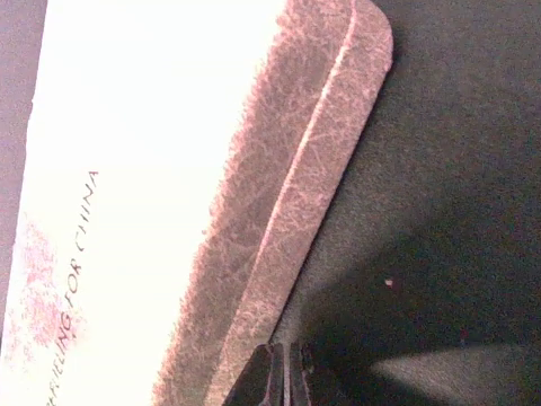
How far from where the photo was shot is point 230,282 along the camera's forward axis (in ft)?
0.242

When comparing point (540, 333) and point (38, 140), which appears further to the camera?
point (38, 140)

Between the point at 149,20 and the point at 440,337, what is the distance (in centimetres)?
7.0

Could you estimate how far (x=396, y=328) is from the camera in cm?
8.0

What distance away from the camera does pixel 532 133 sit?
6.4 centimetres

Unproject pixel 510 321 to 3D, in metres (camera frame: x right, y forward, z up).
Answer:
(0.037, 0.068, -0.019)

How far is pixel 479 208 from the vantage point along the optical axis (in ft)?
0.229

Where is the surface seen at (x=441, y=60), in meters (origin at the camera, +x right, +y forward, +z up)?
(0.028, 0.073, 0.024)

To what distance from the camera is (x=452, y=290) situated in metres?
0.073

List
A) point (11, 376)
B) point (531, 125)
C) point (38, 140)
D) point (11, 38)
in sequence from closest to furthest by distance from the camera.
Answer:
point (531, 125) → point (38, 140) → point (11, 376) → point (11, 38)

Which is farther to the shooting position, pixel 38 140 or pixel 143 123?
pixel 38 140

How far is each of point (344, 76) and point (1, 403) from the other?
13.4 centimetres

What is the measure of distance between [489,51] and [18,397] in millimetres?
136

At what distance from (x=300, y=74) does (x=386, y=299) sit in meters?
0.044

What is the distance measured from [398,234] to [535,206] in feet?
0.074

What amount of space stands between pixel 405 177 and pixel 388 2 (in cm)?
3.1

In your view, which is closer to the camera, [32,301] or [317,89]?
[317,89]

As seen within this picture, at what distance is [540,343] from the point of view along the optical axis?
2.56 inches

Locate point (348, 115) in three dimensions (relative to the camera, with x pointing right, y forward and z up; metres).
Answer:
(0.013, 0.072, 0.014)

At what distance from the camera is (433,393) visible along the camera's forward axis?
0.076 metres

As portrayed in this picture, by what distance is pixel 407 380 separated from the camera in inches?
3.13

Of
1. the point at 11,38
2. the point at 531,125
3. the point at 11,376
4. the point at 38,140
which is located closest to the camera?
the point at 531,125

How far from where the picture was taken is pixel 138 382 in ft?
0.255
